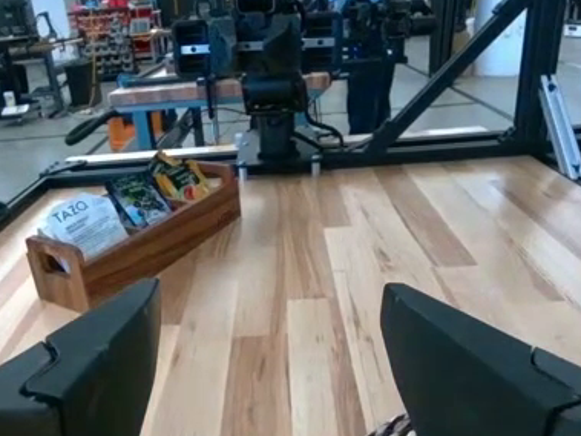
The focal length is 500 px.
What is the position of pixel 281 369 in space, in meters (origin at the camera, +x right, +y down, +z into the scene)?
(-0.007, 0.105, 0.347)

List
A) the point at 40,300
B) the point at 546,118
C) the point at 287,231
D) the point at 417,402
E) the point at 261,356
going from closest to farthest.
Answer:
the point at 417,402 < the point at 261,356 < the point at 40,300 < the point at 287,231 < the point at 546,118

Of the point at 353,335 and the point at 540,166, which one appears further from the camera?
the point at 540,166

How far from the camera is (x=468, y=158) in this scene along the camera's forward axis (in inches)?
29.78

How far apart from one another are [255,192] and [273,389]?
36.6 cm

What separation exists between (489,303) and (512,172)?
1.040ft

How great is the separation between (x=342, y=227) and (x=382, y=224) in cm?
4.2

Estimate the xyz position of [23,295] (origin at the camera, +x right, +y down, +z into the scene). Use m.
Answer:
(-0.260, 0.076, 0.456)

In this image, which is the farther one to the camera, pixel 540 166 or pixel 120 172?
pixel 120 172

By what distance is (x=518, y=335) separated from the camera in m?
0.37

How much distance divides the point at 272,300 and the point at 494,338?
1.151 ft

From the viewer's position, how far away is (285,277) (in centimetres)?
46.0

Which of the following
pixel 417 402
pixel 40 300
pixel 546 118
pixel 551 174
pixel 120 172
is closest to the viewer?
pixel 417 402

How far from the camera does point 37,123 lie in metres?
4.29

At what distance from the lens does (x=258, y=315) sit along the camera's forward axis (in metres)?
0.41

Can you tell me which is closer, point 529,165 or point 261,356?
point 261,356

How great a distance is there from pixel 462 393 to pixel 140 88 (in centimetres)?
209.0

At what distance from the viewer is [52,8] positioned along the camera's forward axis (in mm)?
4216

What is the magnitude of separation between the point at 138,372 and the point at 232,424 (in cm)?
24.1

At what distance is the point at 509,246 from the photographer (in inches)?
19.10

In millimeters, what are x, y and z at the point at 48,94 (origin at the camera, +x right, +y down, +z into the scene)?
(-2265, -1156, 4417)

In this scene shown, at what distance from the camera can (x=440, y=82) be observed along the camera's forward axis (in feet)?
2.42

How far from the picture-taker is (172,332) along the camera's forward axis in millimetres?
392
